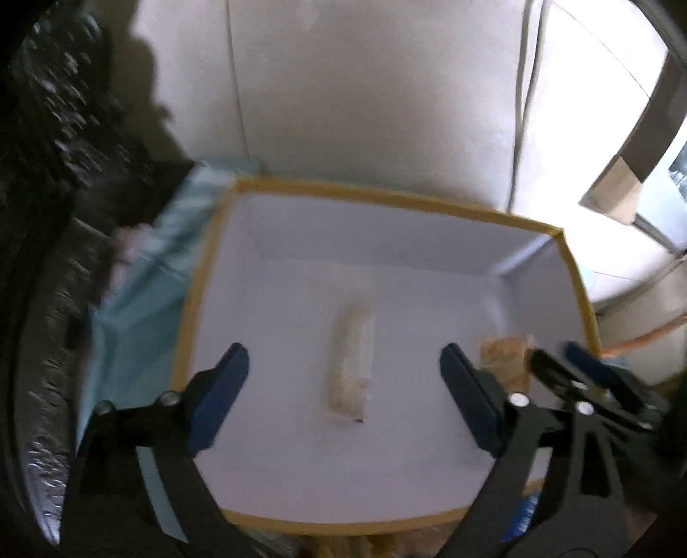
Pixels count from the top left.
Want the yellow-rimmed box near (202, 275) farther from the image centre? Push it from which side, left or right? right
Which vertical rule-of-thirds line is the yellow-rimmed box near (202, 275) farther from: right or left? right
